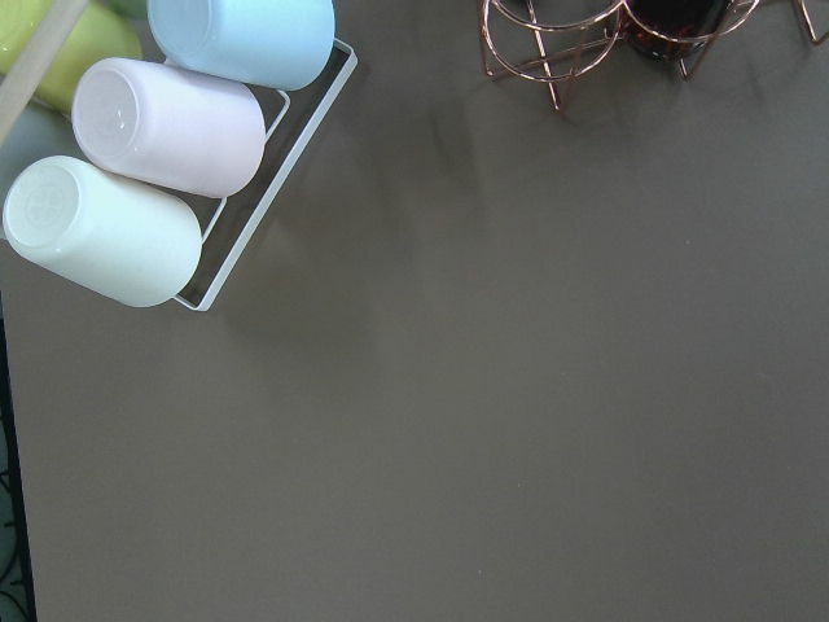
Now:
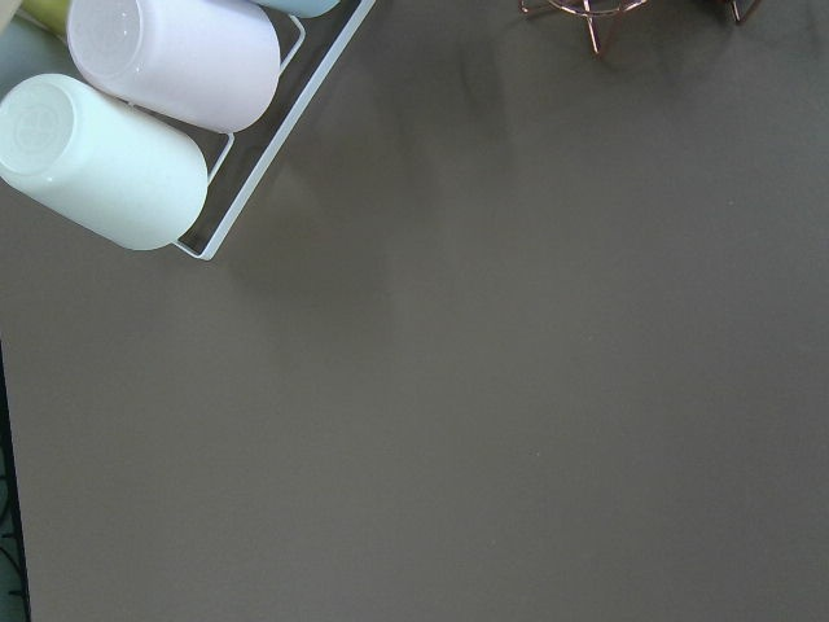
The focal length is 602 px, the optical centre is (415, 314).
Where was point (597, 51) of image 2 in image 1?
[558, 107]
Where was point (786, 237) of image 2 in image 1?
[741, 273]
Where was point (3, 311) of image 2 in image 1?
[13, 365]
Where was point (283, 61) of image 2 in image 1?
[268, 129]
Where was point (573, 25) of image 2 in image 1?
[535, 86]
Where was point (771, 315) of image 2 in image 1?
[731, 346]
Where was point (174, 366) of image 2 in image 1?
[174, 412]
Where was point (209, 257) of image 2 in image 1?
[205, 308]
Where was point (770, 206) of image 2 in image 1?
[724, 244]
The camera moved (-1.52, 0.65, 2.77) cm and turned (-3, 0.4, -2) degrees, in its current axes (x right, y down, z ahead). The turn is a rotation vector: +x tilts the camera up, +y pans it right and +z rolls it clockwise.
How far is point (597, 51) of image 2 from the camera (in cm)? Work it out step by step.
In image 1: (558, 107)
Lens distortion: small
With the camera's turn undone = (558, 107) rotated by (3, -0.4, 2) degrees = (564, 77)
Disparity in x = 564 - 597 = -33 px
Pixels from centre = 564 - 415 = 149 px
Depth = (focal length · move right - pixels from centre · move ahead) / disparity = (602 · (-1.52) - 149 · 2.77) / (-33) = (-915.04 - 412.73) / (-33) = -1327.77 / (-33) = 40.2 cm
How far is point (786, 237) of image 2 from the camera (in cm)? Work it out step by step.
In image 1: (741, 273)
Lens distortion: small
With the camera's turn undone = (741, 273) rotated by (3, -0.4, 2) degrees = (739, 253)
Disparity in x = 739 - 786 = -47 px
Pixels from centre = 739 - 415 = 324 px
Depth = (focal length · move right - pixels from centre · move ahead) / disparity = (602 · (-1.52) - 324 · 2.77) / (-47) = (-915.04 - 897.48) / (-47) = -1812.52 / (-47) = 38.6 cm
